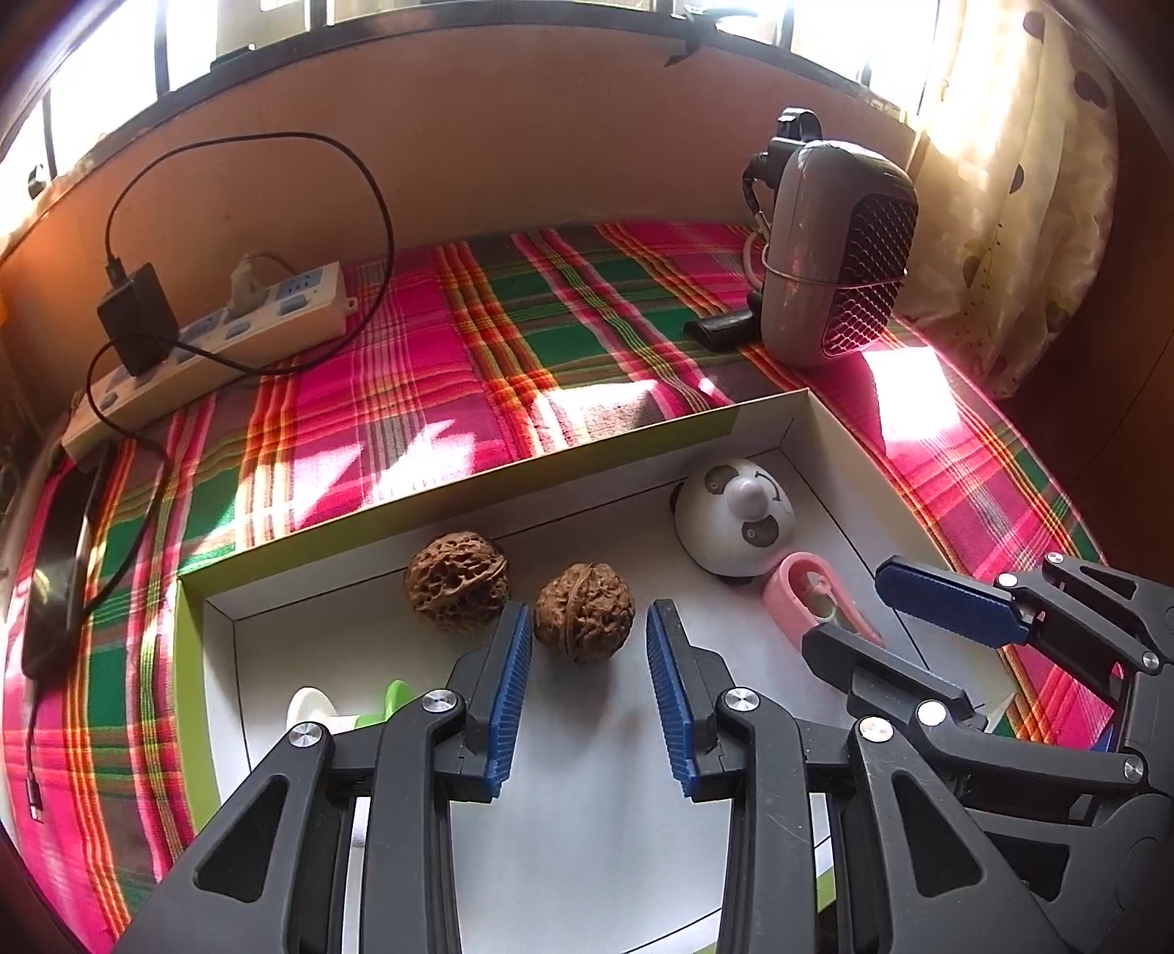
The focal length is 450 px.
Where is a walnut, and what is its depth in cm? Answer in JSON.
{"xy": [585, 610], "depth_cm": 11.7}
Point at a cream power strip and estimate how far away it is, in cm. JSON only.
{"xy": [303, 312], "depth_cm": 21.1}
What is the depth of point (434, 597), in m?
0.116
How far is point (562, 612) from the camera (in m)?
0.118
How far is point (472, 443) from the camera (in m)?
0.183
